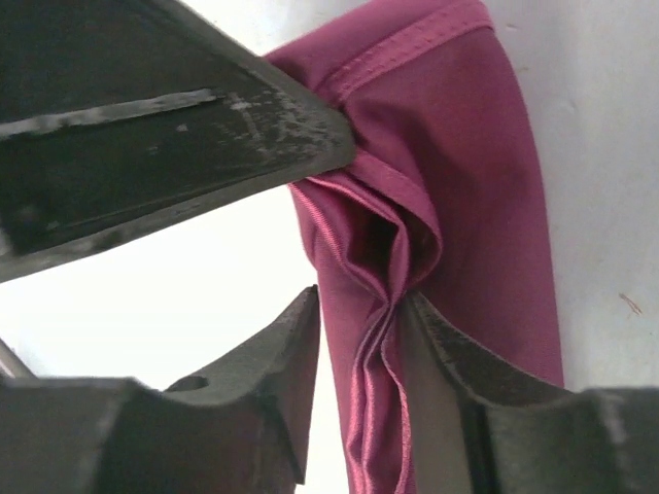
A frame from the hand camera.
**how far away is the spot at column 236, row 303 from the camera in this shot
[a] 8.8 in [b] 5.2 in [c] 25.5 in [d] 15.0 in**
a

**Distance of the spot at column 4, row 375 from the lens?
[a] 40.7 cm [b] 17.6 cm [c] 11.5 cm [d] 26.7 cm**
a

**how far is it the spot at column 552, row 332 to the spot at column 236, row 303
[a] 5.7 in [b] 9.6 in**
a

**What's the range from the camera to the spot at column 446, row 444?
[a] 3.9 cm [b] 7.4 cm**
b

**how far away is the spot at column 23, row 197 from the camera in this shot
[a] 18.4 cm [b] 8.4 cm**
b

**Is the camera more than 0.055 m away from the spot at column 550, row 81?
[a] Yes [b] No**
a

